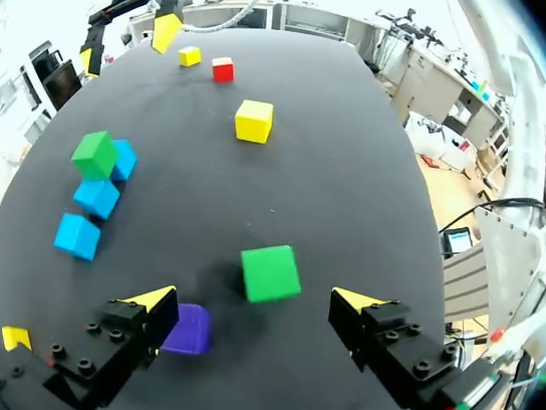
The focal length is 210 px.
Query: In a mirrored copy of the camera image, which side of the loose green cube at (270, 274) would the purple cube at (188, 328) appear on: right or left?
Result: right
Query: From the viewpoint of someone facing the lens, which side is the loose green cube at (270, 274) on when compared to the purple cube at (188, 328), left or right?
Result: left
